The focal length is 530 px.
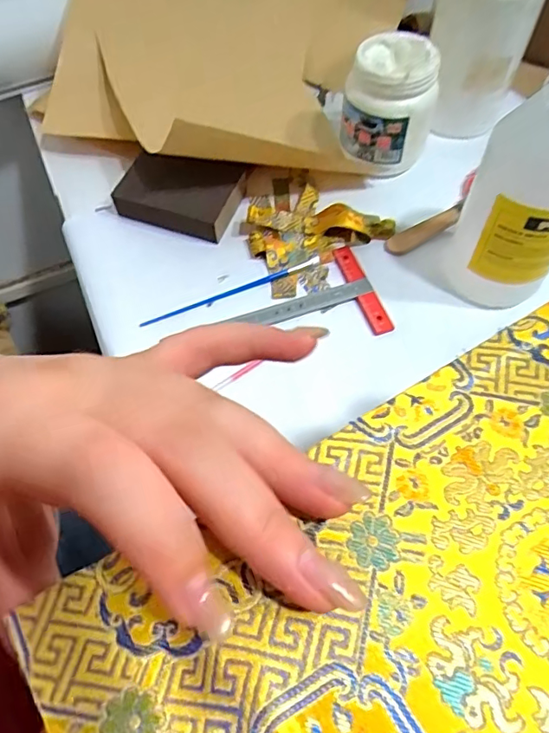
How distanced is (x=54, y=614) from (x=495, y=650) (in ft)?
0.383

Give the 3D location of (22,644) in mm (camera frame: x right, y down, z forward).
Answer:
(-67, 74, 140)

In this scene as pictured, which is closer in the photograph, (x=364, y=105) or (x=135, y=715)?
(x=135, y=715)

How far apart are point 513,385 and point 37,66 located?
582mm

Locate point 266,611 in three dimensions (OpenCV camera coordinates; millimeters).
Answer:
(-2, 65, 141)

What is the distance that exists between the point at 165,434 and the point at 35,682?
0.071 metres

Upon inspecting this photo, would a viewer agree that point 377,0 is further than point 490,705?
Yes

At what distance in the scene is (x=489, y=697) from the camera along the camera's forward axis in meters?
0.130

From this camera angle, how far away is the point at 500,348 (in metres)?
0.179

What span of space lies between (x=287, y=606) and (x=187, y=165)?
1.231 feet

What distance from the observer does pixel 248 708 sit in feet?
0.426

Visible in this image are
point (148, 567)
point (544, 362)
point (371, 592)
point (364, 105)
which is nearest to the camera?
point (148, 567)

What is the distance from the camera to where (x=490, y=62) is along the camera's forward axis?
1.486 feet

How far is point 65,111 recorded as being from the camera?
500 mm

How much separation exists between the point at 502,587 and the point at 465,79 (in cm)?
46.0

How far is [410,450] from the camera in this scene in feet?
0.534

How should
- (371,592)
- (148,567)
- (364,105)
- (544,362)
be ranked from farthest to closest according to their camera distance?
(364,105), (544,362), (371,592), (148,567)

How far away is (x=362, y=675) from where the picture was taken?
133mm

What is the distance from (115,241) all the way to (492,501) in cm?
40.8

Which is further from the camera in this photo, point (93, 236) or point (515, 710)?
point (93, 236)

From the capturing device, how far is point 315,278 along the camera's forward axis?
42.7cm

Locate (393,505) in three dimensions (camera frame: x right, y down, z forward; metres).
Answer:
(0.035, 0.041, 0.154)

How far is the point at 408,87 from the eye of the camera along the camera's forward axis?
41.0 cm
